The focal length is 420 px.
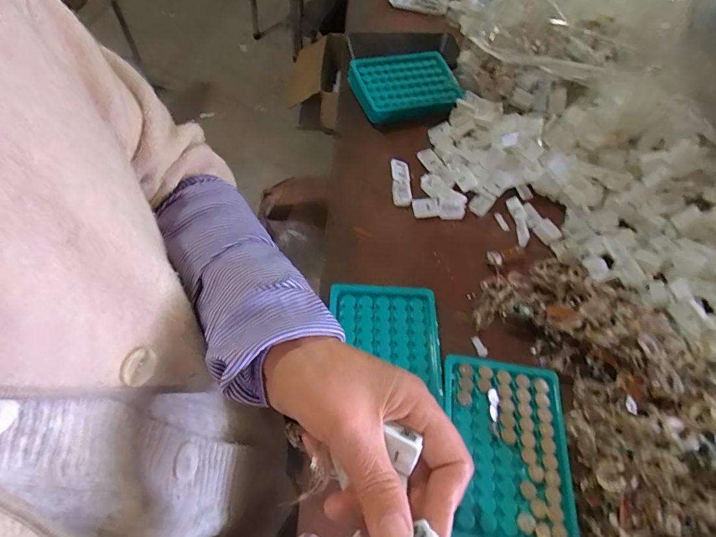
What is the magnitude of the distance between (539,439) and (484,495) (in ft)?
0.203

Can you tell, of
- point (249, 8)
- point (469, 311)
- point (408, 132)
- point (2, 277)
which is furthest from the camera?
point (249, 8)

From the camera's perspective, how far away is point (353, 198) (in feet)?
1.506

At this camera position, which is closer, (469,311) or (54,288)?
(54,288)

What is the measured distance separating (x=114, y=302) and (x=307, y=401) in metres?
0.118

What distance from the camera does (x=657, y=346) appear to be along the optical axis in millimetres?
348

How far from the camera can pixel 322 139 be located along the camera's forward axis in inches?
66.11

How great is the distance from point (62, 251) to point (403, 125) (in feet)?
1.378

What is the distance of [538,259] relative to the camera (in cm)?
43.7

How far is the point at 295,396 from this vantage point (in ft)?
0.738

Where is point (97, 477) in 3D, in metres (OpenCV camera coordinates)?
(-0.137, 0.110, 0.221)

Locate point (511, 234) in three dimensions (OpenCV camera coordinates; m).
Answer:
(0.170, -0.038, 0.463)

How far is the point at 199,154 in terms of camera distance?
1.177 ft

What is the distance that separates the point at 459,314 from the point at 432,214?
121 mm

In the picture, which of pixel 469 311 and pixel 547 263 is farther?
pixel 547 263

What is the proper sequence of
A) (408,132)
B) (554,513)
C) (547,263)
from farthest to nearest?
(408,132) > (547,263) > (554,513)

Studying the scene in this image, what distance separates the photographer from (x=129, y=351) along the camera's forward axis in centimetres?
24.0

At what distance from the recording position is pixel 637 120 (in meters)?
0.480

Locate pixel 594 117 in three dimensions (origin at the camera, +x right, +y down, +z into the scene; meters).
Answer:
(0.270, -0.173, 0.478)

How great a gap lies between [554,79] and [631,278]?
0.825 ft

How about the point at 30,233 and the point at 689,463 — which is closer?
the point at 30,233

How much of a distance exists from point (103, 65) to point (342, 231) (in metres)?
0.244

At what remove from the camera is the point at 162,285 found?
24.7 cm
